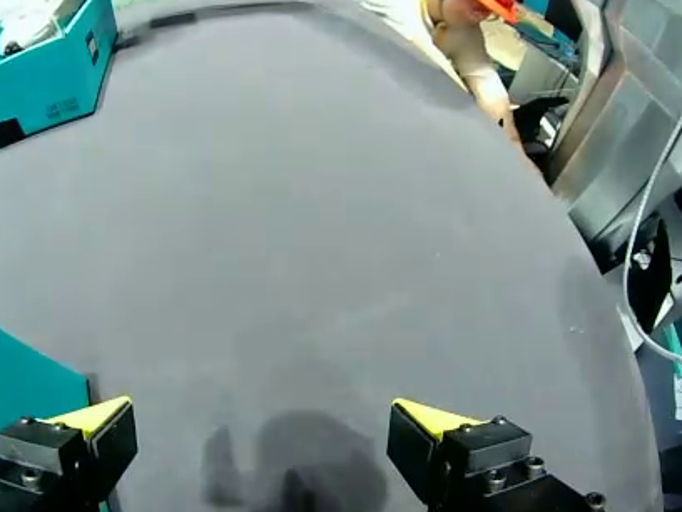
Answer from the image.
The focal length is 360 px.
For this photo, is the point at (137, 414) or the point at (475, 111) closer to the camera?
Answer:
point at (137, 414)
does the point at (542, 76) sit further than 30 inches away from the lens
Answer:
yes
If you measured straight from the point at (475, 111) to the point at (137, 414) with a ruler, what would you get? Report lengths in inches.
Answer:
24.4
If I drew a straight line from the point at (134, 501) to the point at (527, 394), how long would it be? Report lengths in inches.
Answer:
14.1
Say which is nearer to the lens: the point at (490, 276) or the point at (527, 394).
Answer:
point at (527, 394)
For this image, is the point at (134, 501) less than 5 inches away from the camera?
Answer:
no
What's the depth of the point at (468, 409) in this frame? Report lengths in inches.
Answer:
10.9
